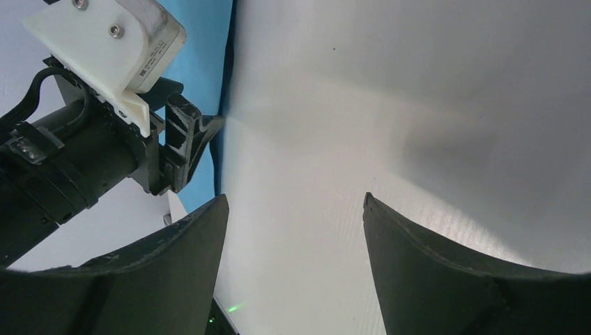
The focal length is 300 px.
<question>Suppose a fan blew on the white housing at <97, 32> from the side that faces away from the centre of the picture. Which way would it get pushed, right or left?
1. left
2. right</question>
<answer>2. right</answer>
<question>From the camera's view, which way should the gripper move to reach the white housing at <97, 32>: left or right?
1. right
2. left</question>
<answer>2. left</answer>
